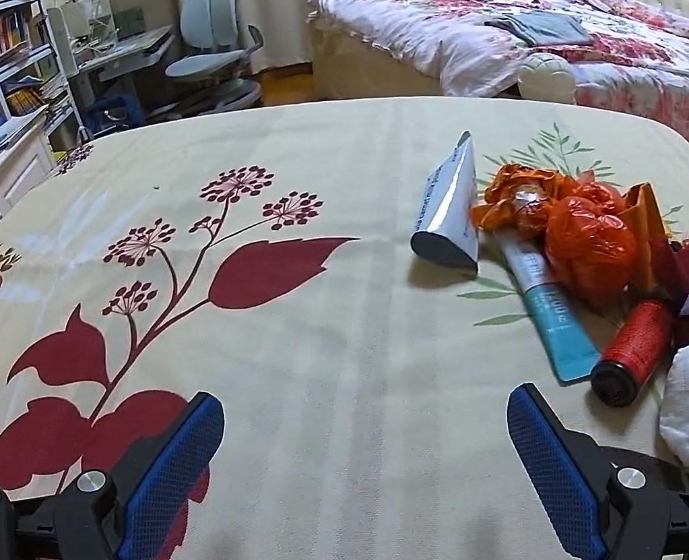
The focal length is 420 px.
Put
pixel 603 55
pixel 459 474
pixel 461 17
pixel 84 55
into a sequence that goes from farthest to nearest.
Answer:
pixel 84 55
pixel 461 17
pixel 603 55
pixel 459 474

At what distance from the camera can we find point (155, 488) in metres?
0.07

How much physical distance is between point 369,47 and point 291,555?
1.19 m

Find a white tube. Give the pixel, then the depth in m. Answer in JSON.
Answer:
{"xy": [449, 209], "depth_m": 0.203}

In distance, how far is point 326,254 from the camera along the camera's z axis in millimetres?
228

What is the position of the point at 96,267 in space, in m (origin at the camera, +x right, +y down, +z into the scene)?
(-0.170, -0.009, 0.247)

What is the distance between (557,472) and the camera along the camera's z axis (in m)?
0.08

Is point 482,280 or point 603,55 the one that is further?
point 603,55

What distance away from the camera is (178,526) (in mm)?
126

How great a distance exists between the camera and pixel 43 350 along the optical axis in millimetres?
198

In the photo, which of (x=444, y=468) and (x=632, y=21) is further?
(x=632, y=21)

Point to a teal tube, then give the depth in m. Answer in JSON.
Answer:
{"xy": [549, 315], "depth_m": 0.170}

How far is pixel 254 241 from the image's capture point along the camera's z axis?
0.24m

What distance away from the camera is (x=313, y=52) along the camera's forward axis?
2029 millimetres

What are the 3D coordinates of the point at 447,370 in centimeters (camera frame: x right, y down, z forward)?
(4.3, 3.8, 16.6)

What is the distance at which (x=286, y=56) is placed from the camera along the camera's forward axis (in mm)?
2533

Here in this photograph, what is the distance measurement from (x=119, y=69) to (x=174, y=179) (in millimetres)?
1835

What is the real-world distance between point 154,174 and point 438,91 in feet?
1.78

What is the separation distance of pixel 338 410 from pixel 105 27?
2.77 metres
